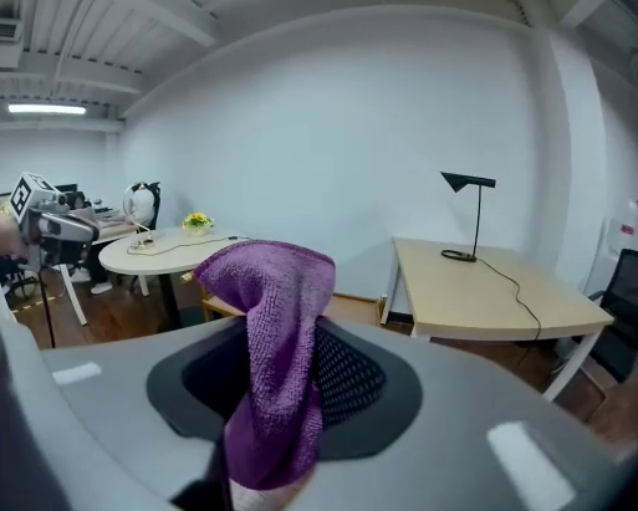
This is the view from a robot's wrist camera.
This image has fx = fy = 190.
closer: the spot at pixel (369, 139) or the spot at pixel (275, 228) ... the spot at pixel (369, 139)
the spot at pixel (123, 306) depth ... 1.21 m
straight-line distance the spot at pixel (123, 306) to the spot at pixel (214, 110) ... 2.19 m
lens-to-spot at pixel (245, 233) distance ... 1.73 m
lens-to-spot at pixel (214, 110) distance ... 1.37 m
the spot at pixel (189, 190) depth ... 1.79 m
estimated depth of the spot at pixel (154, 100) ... 1.51 m
